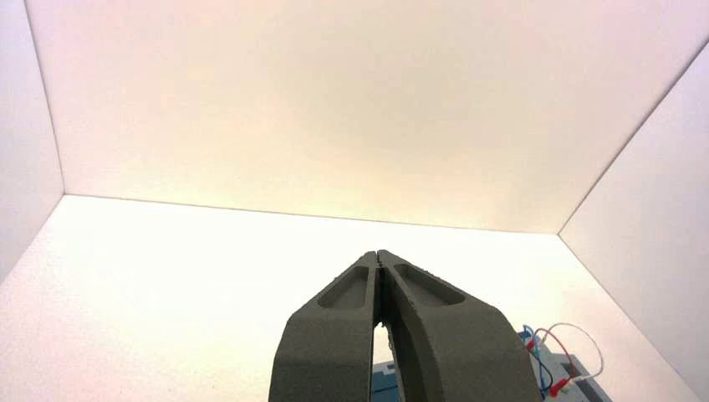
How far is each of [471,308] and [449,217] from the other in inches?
30.71

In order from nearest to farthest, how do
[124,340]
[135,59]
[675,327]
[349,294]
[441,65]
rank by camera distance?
[349,294] < [124,340] < [135,59] < [441,65] < [675,327]

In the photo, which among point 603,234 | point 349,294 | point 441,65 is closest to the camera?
point 349,294

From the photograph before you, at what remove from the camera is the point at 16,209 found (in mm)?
497

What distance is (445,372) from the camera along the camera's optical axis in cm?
6.9

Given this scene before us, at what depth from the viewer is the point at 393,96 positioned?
0.635 m

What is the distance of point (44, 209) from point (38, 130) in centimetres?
13.1

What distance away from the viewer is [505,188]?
819 mm

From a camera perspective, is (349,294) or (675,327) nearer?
(349,294)

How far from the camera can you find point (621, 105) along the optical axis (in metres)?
0.735

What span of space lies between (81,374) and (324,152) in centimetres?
47.4

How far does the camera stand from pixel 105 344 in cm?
45.9

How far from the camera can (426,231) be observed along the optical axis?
32.51 inches

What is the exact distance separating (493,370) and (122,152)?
0.692 meters

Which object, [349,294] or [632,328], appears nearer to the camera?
[349,294]

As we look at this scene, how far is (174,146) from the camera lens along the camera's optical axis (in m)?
0.619

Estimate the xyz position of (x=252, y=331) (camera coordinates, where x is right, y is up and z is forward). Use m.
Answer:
(-0.148, -0.185, 0.527)

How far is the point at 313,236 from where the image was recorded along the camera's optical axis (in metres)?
0.717

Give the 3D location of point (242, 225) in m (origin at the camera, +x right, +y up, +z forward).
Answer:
(-0.211, -0.041, 0.691)

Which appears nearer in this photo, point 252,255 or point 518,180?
point 252,255

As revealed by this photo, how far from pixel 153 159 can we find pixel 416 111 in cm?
47.2

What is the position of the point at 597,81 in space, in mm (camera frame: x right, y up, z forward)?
(469, 236, 690)

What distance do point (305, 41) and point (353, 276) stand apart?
1.725ft
